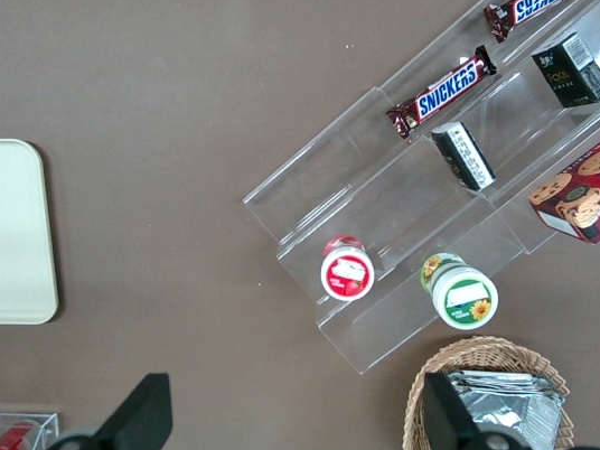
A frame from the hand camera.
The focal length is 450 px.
lens-to-spot at <300, 100> distance - 0.563m.
lens-to-spot at <594, 289> distance - 0.593m.
lens-to-spot at <141, 150> distance - 0.583m.
lens-to-spot at <569, 110> distance - 0.536m.
lens-to-spot at <142, 405> distance - 0.120m.
